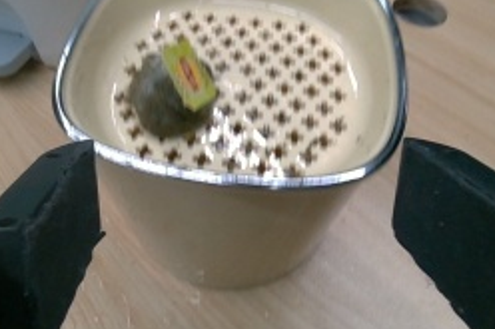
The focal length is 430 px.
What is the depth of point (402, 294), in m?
0.25
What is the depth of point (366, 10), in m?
0.20
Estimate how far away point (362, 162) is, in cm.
15.0
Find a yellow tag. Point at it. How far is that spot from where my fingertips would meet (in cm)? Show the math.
Where the fingertips would meet: pixel (242, 166), depth ≈ 11.2 cm
Yellow tag: pixel (190, 76), depth ≈ 18.3 cm
Ahead = object depth - fingertip depth = 18.3 - 11.2 = 7.1 cm
Right of the fingertips ≈ -1.6 cm
Down from the fingertips ≈ -3.3 cm
Distance = sqrt(ahead^2 + right^2 + down^2) = sqrt(7.1^2 + (-1.6)^2 + (-3.3)^2) = 8.0 cm
